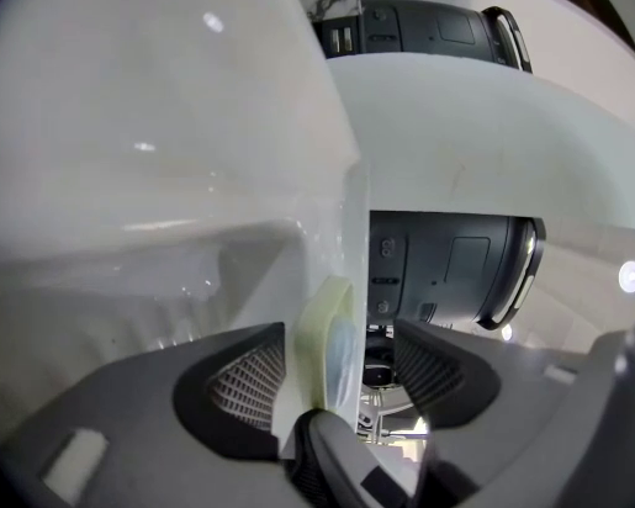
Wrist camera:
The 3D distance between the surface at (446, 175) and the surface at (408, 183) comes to 0.05 m.
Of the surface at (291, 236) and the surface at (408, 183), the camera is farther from the surface at (408, 183).
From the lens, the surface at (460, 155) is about 0.15 m away.
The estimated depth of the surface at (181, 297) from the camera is 0.08 m.
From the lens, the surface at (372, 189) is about 0.19 m away.
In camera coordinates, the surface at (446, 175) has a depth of 0.16 m.
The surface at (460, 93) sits 0.13 m from the camera.
